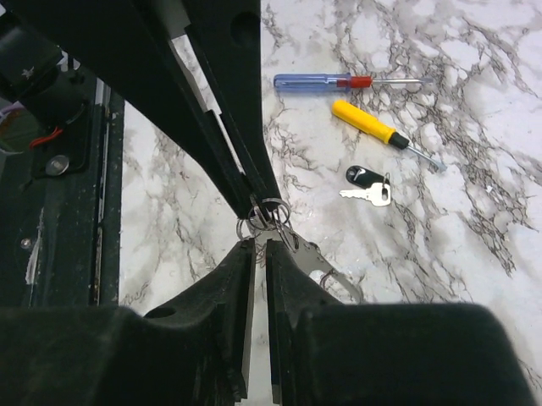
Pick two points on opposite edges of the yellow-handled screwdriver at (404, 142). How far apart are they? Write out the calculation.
Real size ≈ 14.5 cm
Edges: (333, 104), (446, 166)
Apparent size = sqrt((446 - 333)^2 + (166 - 104)^2) = 129 px
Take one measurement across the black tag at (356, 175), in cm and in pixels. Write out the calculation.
Real size ≈ 3.3 cm
Edges: (346, 171), (374, 183)
Apparent size = sqrt((374 - 346)^2 + (183 - 171)^2) = 30 px
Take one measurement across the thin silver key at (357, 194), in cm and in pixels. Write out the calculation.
Real size ≈ 5.2 cm
Edges: (340, 194), (389, 194)
Apparent size = 389 - 340 = 49 px
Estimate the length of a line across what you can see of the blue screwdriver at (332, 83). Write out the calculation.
Real size ≈ 19.4 cm
Edges: (273, 83), (429, 83)
Apparent size = 429 - 273 = 156 px
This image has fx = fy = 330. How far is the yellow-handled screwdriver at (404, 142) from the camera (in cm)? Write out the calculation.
Distance from the camera = focal length * real size / apparent size = 330 * 14.5 / 129 = 37.1 cm
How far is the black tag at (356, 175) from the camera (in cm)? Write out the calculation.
Distance from the camera = focal length * real size / apparent size = 330 * 3.3 / 30 = 36.3 cm
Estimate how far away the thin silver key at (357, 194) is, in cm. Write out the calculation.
Distance from the camera = focal length * real size / apparent size = 330 * 5.2 / 49 = 35.0 cm
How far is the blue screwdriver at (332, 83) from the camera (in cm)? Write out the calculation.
Distance from the camera = focal length * real size / apparent size = 330 * 19.4 / 156 = 41.0 cm
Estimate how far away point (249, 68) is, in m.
0.090
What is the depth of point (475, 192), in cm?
34.5
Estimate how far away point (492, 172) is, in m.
0.353
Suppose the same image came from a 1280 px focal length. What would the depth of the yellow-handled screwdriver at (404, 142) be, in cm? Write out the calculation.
Distance from the camera = focal length * real size / apparent size = 1280 * 14.5 / 129 = 143.9 cm
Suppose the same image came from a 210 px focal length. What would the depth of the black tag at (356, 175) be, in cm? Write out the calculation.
Distance from the camera = focal length * real size / apparent size = 210 * 3.3 / 30 = 23.1 cm
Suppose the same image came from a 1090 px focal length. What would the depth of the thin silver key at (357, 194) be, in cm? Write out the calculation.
Distance from the camera = focal length * real size / apparent size = 1090 * 5.2 / 49 = 115.7 cm
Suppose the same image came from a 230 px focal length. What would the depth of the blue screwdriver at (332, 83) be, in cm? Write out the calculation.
Distance from the camera = focal length * real size / apparent size = 230 * 19.4 / 156 = 28.6 cm
